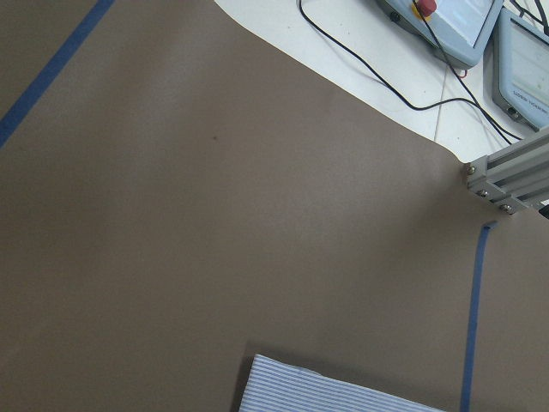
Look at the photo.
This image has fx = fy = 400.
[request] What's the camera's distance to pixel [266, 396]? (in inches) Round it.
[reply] 10
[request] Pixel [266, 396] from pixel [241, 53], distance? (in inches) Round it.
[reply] 11
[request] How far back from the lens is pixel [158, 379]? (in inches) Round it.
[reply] 10
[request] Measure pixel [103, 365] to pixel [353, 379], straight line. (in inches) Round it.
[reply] 7
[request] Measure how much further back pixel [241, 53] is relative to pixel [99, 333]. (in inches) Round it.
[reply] 4
